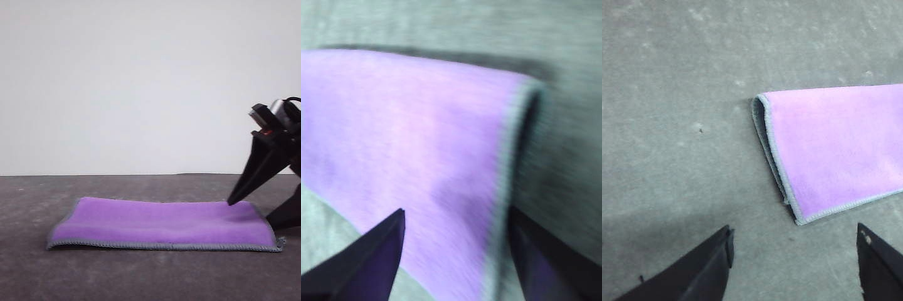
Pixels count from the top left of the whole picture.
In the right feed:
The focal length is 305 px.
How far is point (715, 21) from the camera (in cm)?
33.4
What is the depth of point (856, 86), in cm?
35.4
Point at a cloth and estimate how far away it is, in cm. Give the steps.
Position in the image: (859, 144)
Endpoints: (838, 86), (873, 199)
Apparent span = √((873 - 838)² + (199 - 86)²) = 118 px
Actual span ≈ 12.8 cm
Distance = focal length × actual span / apparent span = 305 × 12.8 / 118 = 33.1 cm
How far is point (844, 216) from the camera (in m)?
0.290
